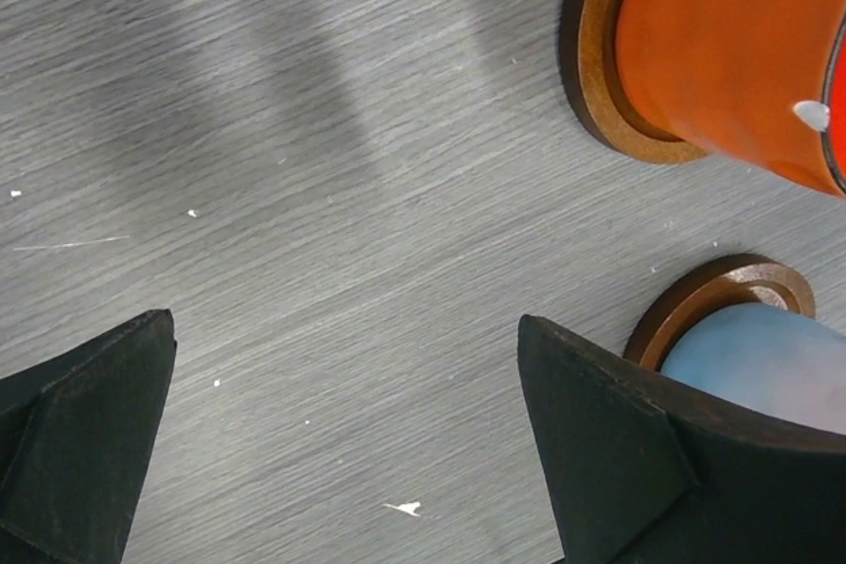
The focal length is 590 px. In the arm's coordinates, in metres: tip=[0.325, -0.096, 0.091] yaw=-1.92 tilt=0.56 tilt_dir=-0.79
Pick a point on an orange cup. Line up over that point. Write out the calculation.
Orange cup: pixel (770, 42)
Going straight down, the gripper lands at: (292, 227)
Offset right in the picture ≈ 0.110 m
Offset up in the picture ≈ 0.068 m
Picture right, in the arm's axes = (cos(yaw), sin(yaw)) = (cos(-1.92), sin(-1.92)) = (-0.342, -0.940)
Picture up, in the arm's axes = (-sin(yaw), cos(yaw)) = (0.940, -0.342)
Move = offset right * picture right + offset up * picture up = 0.110 * (-0.342, -0.940) + 0.068 * (0.940, -0.342) = (0.026, -0.127) m
New position = tip + move = (0.325, -0.096) + (0.026, -0.127) = (0.351, -0.223) m
Length of the move = sqrt(0.026^2 + (-0.127)^2) = 0.130 m
Lined up before the move (within 0.02 m)? 0.130 >= 0.02, so no
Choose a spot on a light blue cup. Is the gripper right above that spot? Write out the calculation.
Light blue cup: pixel (758, 357)
Going straight down, the gripper lands at: (292, 227)
Offset right in the picture ≈ 0.192 m
Offset up in the picture ≈ -0.061 m
Picture right, in the arm's axes = (cos(yaw), sin(yaw)) = (cos(-1.92), sin(-1.92)) = (-0.342, -0.940)
Picture up, in the arm's axes = (-sin(yaw), cos(yaw)) = (0.940, -0.342)
Move = offset right * picture right + offset up * picture up = 0.192 * (-0.342, -0.940) + (-0.061) * (0.940, -0.342) = (-0.123, -0.160) m
New position = tip + move = (0.325, -0.096) + (-0.123, -0.160) = (0.202, -0.256) m
Length of the move = sqrt((-0.123)^2 + (-0.160)^2) = 0.202 m
Lined up (within 0.02 m)? 0.202 >= 0.02, so no
